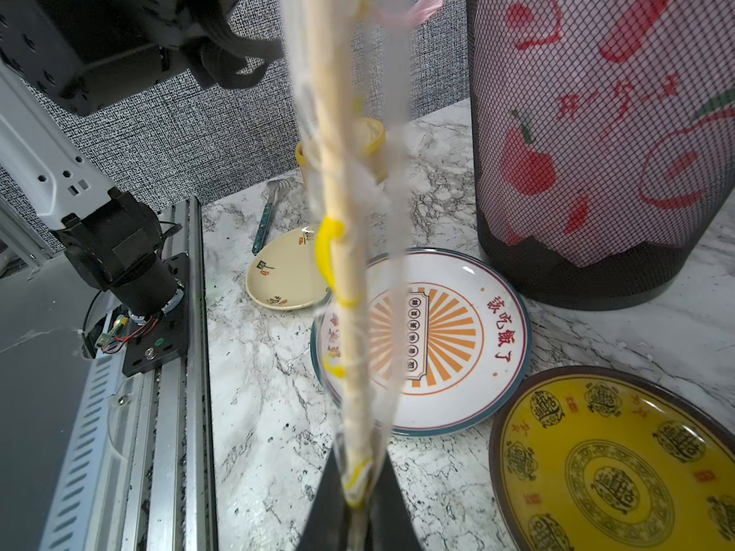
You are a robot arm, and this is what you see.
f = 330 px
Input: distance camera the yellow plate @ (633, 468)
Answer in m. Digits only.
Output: 0.222
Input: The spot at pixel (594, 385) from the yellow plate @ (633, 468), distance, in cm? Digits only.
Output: 5.2
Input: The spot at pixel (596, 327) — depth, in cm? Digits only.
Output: 30.1
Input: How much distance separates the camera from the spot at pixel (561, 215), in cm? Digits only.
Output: 26.4
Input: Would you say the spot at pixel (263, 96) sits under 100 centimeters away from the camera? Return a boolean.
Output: true
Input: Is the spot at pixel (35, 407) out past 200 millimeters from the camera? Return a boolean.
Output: true
